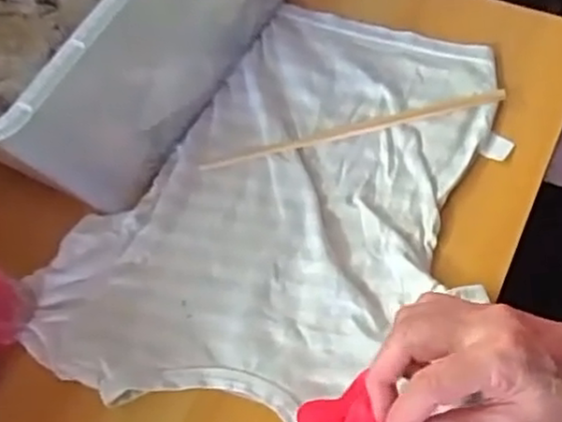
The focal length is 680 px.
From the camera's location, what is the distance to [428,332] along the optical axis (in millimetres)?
329

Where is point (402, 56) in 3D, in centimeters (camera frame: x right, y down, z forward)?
(9.7, -12.0, 54.5)

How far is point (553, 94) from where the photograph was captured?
1.619 feet

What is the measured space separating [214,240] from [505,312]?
9.40 inches

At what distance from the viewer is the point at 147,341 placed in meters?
0.479

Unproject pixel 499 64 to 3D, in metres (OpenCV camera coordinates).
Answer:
(0.167, -0.112, 0.513)

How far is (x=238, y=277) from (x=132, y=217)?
9.0 centimetres

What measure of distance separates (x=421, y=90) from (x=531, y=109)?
85 mm

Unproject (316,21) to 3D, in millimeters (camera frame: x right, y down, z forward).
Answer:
(34, -148, 577)

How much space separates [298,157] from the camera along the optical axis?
51.8 cm

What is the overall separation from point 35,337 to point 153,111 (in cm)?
16.9

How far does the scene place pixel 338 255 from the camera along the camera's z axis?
1.542ft

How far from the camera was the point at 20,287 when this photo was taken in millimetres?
513

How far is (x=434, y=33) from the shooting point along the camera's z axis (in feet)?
1.793

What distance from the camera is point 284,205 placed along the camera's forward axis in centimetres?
50.1

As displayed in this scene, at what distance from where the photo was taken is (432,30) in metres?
0.548
